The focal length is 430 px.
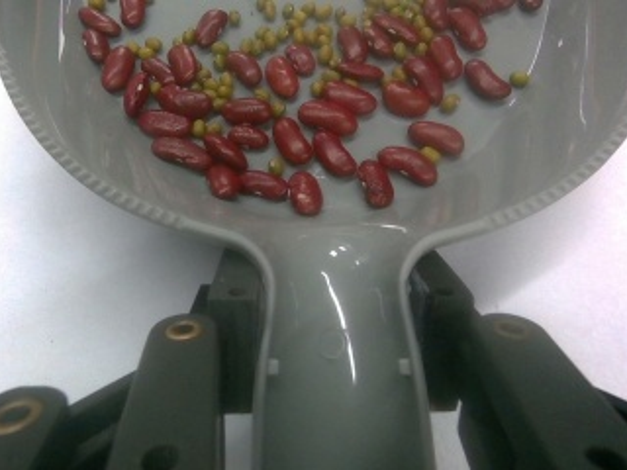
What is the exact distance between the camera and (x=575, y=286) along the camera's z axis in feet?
0.459

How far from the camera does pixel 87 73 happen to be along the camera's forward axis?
0.112m

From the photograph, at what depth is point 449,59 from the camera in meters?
0.123

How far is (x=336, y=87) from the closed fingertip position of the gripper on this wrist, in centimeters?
4.9

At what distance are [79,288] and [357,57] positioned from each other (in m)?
0.108

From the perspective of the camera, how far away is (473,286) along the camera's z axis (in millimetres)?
136

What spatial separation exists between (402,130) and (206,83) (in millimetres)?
56

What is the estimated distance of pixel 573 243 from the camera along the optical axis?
147 millimetres

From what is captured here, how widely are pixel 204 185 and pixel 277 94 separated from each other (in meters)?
0.037

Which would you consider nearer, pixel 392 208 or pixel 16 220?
pixel 392 208

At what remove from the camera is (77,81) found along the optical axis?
10.7cm

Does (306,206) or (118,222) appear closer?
(306,206)

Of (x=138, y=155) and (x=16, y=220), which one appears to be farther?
(x=16, y=220)

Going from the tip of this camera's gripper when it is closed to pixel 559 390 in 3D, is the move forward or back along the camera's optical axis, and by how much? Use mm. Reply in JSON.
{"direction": "back", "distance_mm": 58}

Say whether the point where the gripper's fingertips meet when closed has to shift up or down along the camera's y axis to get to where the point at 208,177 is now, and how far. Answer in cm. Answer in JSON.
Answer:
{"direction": "up", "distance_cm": 2.2}

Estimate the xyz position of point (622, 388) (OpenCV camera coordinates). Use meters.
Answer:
(0.088, 0.044, 0.128)

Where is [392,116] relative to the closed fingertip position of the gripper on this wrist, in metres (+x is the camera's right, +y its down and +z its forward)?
(0.021, -0.041, 0.007)

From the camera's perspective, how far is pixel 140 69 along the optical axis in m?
0.119

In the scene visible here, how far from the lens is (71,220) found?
131 mm

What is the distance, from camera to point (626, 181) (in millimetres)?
160

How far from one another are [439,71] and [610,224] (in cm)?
8.2

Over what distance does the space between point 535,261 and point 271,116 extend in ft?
0.317

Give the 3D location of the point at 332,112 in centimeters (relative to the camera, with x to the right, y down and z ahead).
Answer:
(0.5, -3.2, 11.2)

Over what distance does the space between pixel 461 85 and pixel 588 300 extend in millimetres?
78

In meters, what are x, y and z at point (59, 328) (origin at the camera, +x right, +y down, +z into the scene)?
(-0.073, 0.027, 0.117)
